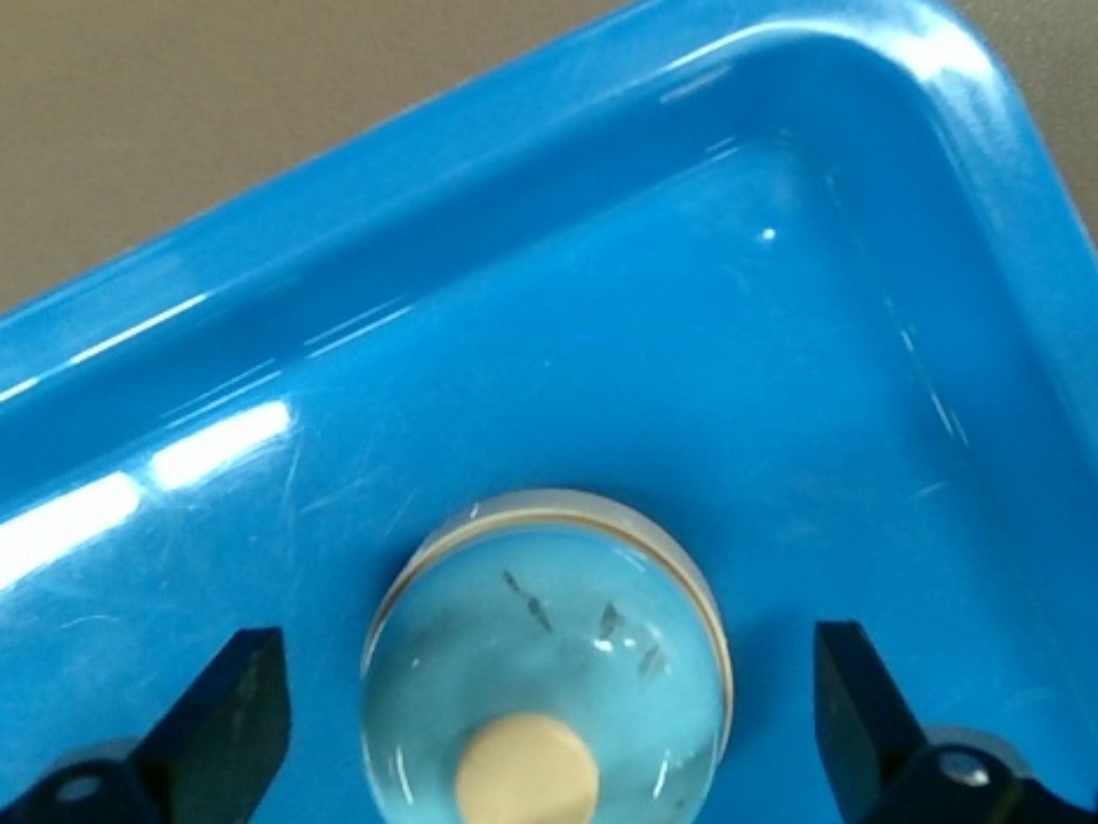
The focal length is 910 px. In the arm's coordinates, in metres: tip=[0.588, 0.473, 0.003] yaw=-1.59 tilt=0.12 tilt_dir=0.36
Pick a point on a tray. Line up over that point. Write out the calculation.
Tray: at (736, 263)
Where the gripper would land: (549, 642)
Offset right in the picture ≈ 0.035 m
Offset up in the picture ≈ 0.069 m
Picture right, in the arm's axes = (cos(yaw), sin(yaw)) = (cos(-1.59), sin(-1.59)) = (-0.019, -1.000)
Picture up, in the arm's axes = (-sin(yaw), cos(yaw)) = (1.000, -0.019)
Move = offset right * picture right + offset up * picture up = 0.035 * (-0.019, -1.000) + 0.069 * (1.000, -0.019) = (0.068, -0.036) m
Goal = tip + move = (0.588, 0.473) + (0.068, -0.036) = (0.656, 0.437) m
Distance to move = sqrt(0.068^2 + (-0.036)^2) = 0.077 m
Already lined up (within 0.02 m)? 0.077 >= 0.02, so no
